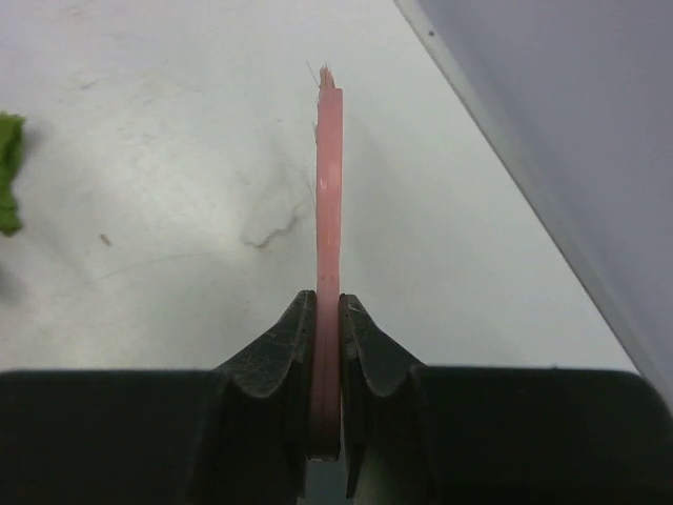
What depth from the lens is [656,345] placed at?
19.83 inches

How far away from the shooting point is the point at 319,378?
0.12 m

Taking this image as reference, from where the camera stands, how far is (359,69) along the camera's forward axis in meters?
0.40

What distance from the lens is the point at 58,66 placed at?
324 millimetres

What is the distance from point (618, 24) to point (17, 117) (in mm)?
455

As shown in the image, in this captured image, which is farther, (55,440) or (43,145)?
(43,145)

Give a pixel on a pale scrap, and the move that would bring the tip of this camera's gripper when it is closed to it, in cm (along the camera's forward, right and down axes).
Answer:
(276, 210), offset (22.8, -5.0, -5.5)

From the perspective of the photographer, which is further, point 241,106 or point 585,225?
point 585,225

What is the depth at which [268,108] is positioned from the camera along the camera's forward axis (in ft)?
1.23

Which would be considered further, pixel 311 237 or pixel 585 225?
pixel 585 225

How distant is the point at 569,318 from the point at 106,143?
514 millimetres

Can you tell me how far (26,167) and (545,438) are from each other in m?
0.39

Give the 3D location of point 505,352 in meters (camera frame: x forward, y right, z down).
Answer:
(0.457, 0.189, 0.113)

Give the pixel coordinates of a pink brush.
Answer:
(328, 189)

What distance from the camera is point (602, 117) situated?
0.36 metres

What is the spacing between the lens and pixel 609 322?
508 mm

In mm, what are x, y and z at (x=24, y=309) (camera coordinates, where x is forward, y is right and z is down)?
(318, -240, 46)

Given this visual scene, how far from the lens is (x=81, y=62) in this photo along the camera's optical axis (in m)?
0.33

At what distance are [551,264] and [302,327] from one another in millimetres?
452
